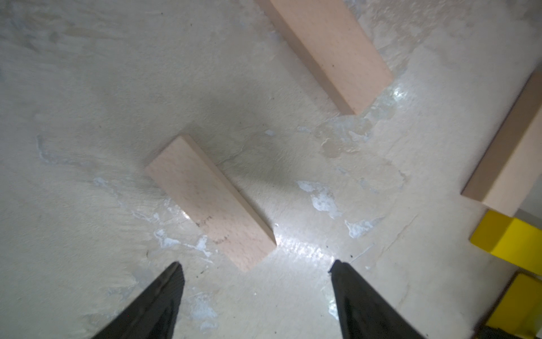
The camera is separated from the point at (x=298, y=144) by 12.7 centimetres.
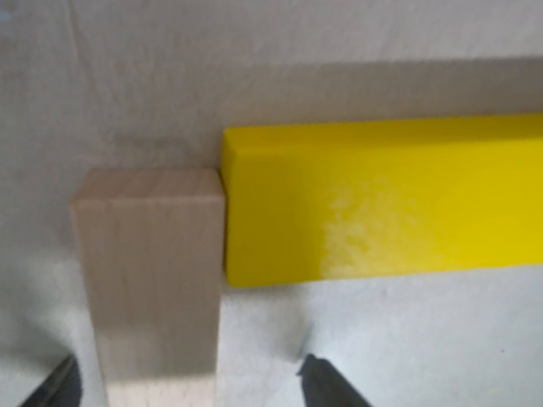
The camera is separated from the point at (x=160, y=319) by 6.3 centimetres.
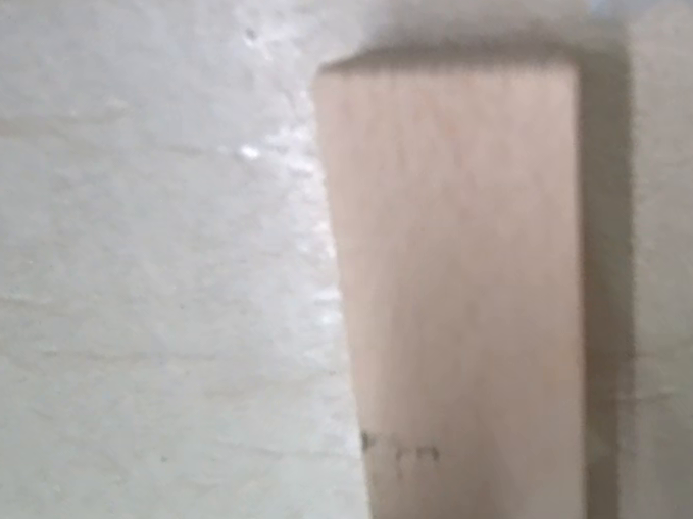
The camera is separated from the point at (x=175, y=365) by 11.5 centimetres.
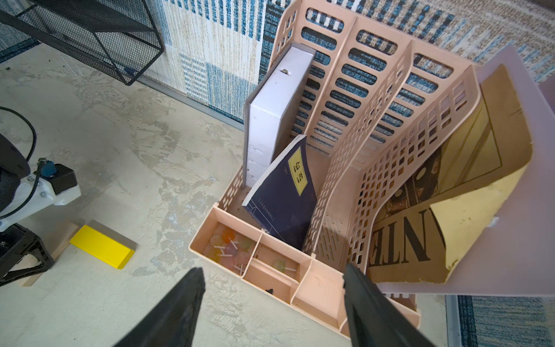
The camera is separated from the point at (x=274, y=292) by 32.2 centimetres.
